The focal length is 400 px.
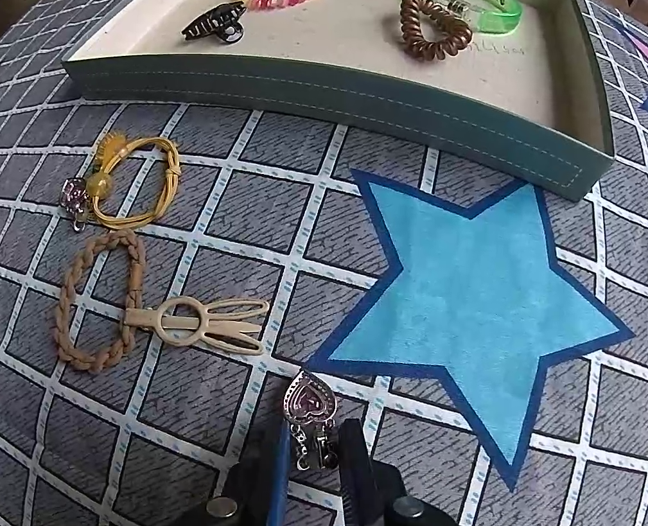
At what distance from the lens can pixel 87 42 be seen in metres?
0.19

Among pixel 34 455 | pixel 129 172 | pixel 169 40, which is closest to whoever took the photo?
pixel 34 455

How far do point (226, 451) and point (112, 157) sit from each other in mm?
146

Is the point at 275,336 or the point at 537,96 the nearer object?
the point at 275,336

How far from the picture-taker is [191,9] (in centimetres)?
24.0

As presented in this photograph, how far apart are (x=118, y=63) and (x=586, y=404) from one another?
26.8 centimetres

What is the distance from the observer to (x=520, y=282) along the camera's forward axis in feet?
0.47

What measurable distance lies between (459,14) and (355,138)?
12.7cm

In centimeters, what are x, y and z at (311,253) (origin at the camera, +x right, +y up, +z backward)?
(-0.5, 0.4, -15.3)

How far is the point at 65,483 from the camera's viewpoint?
11.7 cm

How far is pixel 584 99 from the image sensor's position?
6.58 inches

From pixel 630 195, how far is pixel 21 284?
12.39 inches

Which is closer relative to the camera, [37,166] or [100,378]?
[100,378]

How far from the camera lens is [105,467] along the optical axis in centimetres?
12.0

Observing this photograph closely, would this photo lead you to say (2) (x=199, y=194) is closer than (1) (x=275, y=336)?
No

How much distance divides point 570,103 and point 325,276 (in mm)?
174

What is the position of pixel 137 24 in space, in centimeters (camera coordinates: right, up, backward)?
(-12.8, 17.8, -22.3)

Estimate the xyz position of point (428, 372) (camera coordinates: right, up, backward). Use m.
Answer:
(0.037, -0.038, -0.132)

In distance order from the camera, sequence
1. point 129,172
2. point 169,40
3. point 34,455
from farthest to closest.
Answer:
point 169,40
point 129,172
point 34,455

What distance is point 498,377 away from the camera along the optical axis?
13.0cm

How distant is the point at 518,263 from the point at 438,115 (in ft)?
0.23

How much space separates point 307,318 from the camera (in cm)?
14.2

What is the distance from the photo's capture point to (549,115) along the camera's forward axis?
0.18 m
